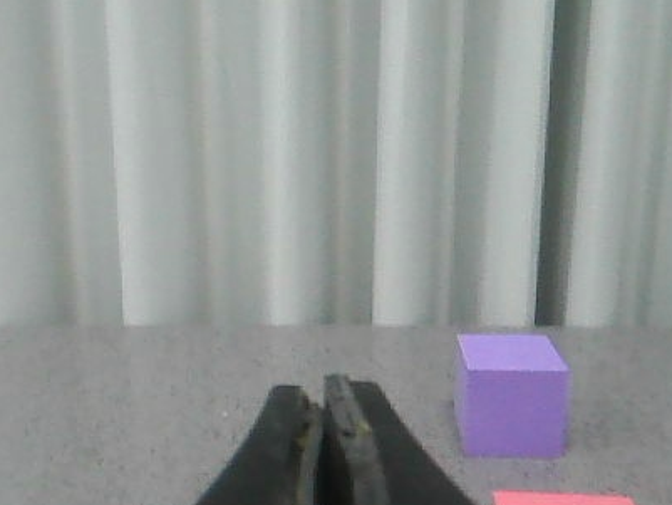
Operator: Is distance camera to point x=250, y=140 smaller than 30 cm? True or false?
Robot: False
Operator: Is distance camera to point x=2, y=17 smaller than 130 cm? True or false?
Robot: True
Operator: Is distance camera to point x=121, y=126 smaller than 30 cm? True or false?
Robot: False
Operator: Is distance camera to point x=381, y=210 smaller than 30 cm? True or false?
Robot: False
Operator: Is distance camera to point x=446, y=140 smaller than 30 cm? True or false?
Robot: False
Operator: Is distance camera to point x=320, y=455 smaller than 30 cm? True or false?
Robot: True
